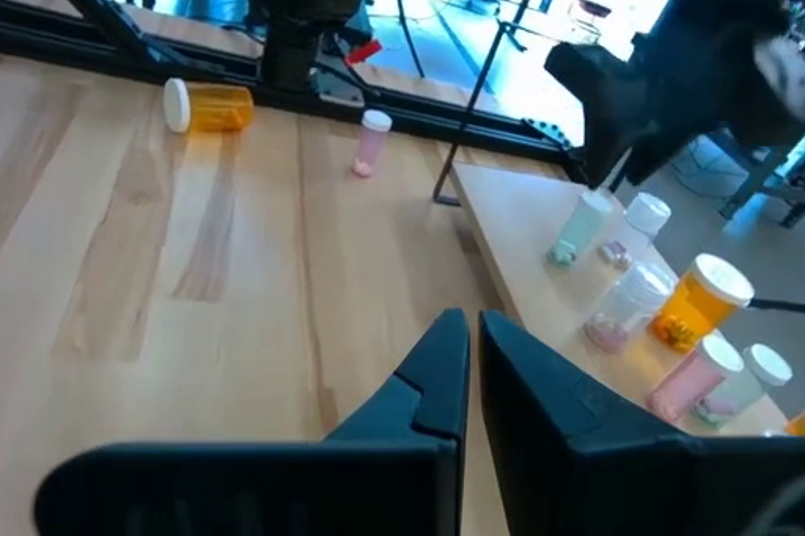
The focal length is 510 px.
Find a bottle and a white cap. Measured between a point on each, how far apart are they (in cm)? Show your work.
Bottle: at (768, 373), depth ≈ 29.9 cm
White cap: at (728, 285), depth ≈ 35.2 cm
Difference across the image ≈ 4.9 cm
Depth difference = 35.2 − 29.9 = 5.3 cm
Straight-line distance = √(difference across the image² + depth difference²) = √(4.9² + 5.3²) = 7.2 cm
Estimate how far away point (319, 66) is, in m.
0.561
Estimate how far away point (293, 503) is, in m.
0.035
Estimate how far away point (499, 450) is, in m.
0.088
